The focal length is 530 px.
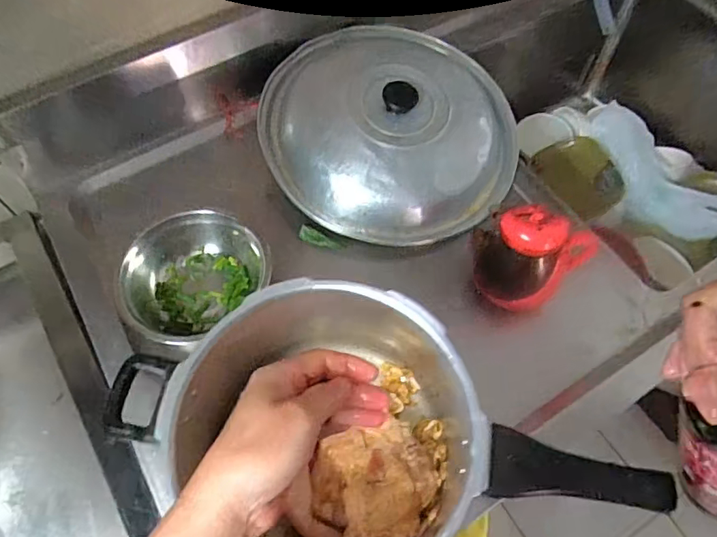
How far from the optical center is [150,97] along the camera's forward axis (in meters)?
0.73

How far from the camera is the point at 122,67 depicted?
27.06 inches

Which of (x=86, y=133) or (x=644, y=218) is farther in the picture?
(x=644, y=218)

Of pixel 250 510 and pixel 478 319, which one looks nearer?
pixel 250 510

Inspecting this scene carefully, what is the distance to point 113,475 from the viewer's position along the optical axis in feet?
1.78

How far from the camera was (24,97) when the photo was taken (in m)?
0.63

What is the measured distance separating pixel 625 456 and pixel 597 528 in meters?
0.94

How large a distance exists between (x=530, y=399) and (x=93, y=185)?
0.60m

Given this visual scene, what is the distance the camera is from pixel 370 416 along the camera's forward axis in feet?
1.24

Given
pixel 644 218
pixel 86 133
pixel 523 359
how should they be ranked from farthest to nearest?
pixel 644 218 > pixel 86 133 > pixel 523 359

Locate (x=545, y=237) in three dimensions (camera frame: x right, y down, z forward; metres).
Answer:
(0.184, -0.031, 0.518)

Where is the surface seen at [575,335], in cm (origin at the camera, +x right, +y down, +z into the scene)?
(24.6, 7.6, 59.7)

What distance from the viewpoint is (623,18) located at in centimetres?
101.9

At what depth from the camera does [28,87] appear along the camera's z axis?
0.64m

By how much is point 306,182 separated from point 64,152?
326 mm

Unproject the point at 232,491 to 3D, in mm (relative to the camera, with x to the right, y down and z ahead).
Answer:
(-65, 115, 273)

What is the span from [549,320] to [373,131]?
309 millimetres

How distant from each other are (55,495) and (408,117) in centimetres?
62.3

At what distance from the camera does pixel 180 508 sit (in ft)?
0.89

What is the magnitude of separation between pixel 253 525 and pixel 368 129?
0.48m

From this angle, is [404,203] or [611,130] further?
[611,130]

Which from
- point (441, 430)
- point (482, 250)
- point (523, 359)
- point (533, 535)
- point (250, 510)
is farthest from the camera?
point (533, 535)

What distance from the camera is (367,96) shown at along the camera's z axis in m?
0.66
